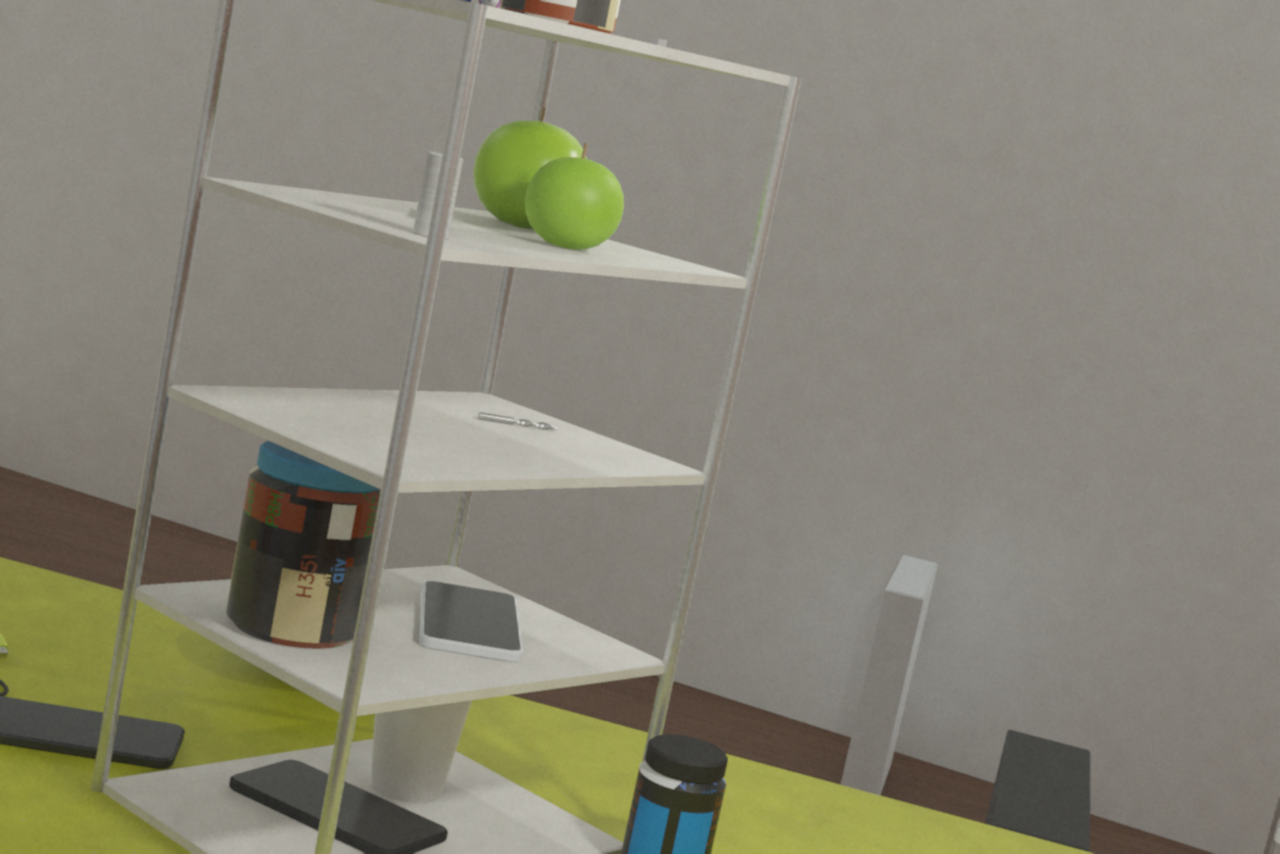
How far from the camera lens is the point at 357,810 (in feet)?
4.426

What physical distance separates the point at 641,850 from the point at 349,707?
28.0 cm

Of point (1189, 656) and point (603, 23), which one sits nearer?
point (603, 23)

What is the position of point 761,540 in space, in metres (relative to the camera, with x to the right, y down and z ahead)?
(0.284, 0.265, 4.584)

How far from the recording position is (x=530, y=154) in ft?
4.366

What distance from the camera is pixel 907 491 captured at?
14.576 feet

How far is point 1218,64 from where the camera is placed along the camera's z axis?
13.500 ft

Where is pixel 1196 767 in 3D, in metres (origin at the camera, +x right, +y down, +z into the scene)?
(1.205, 0.737, 4.252)

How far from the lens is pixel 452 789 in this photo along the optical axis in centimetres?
144.5

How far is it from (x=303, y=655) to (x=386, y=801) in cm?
18.4

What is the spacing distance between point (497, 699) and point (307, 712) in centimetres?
19.1

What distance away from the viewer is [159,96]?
201.04 inches

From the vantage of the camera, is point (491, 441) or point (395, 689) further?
point (491, 441)

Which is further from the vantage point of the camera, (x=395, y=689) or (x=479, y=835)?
(x=479, y=835)

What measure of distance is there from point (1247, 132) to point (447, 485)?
10.846 feet

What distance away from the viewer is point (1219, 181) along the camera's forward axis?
413.3 centimetres

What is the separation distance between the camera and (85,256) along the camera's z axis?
17.178ft
